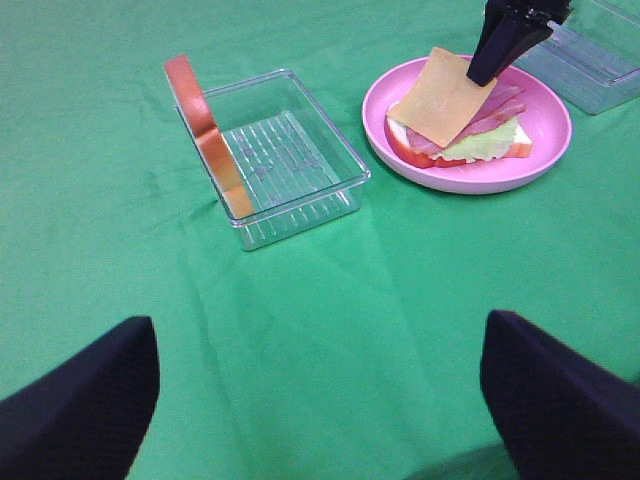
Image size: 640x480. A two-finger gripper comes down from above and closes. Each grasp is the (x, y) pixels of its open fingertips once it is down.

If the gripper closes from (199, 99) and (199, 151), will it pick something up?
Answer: No

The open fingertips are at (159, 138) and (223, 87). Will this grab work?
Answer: Yes

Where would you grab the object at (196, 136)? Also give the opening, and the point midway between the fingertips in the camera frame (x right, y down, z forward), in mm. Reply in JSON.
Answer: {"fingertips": [[150, 126], [219, 78]], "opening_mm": 79, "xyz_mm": [-110, -98, 415]}

